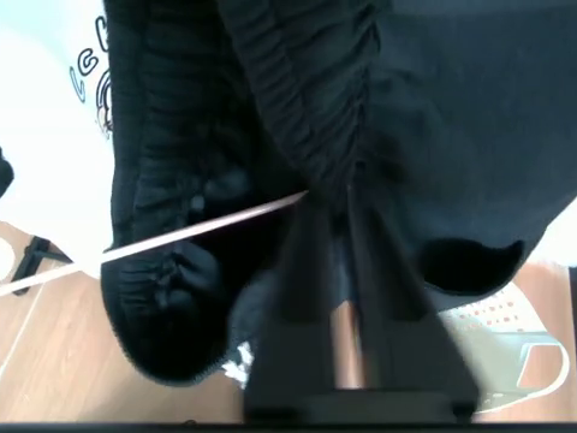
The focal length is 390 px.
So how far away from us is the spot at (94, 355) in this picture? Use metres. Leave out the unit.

1.078

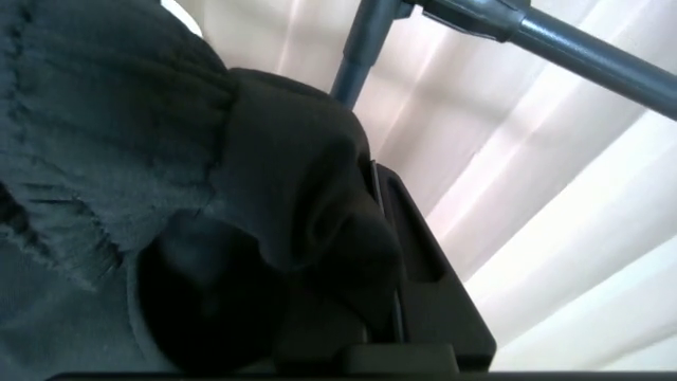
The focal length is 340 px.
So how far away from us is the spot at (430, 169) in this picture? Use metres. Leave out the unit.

0.562

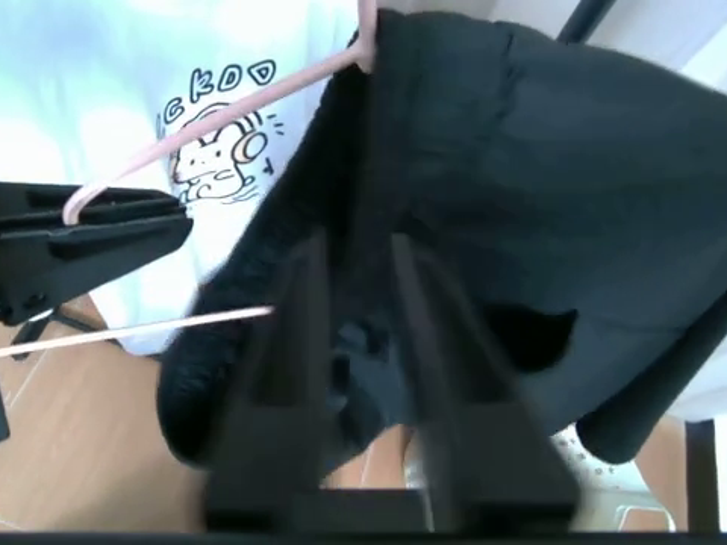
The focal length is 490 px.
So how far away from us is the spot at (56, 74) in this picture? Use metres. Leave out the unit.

0.428

